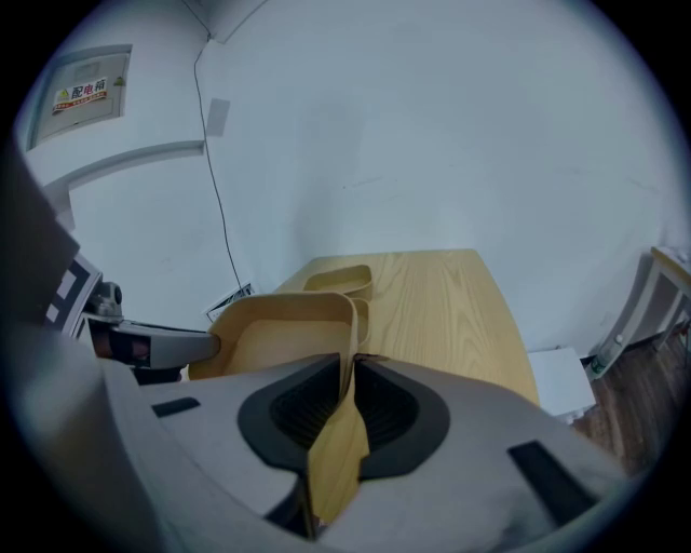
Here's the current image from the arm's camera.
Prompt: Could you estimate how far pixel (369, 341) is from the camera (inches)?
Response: 10.0 in

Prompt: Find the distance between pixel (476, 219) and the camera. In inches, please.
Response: 15.1 in

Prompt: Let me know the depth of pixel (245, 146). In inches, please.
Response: 22.0 in

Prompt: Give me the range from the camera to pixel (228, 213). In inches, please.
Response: 28.8 in

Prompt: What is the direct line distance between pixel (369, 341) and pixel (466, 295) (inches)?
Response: 8.4 in

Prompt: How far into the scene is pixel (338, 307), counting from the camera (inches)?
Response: 6.1 in

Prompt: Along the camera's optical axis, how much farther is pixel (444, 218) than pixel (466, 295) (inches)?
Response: 5.8 in

